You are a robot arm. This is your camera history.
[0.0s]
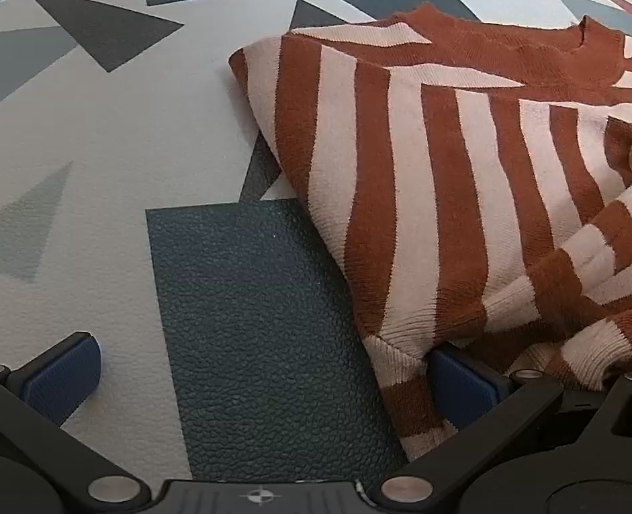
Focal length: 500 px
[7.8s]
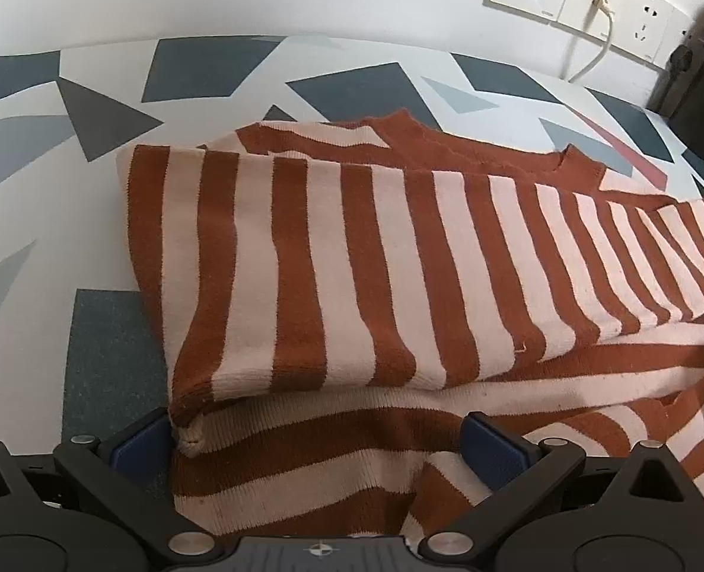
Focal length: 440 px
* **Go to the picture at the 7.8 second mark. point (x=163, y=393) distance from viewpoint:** 149 mm.
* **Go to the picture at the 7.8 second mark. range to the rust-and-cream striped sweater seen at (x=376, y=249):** 197 mm.
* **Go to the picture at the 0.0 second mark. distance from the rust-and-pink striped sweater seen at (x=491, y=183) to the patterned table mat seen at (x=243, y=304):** 102 mm.
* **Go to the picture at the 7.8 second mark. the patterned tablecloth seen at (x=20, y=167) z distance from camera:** 202 mm.
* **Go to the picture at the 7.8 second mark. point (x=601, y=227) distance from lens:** 249 mm.
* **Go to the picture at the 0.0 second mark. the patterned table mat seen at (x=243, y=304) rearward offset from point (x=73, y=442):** 94 mm.
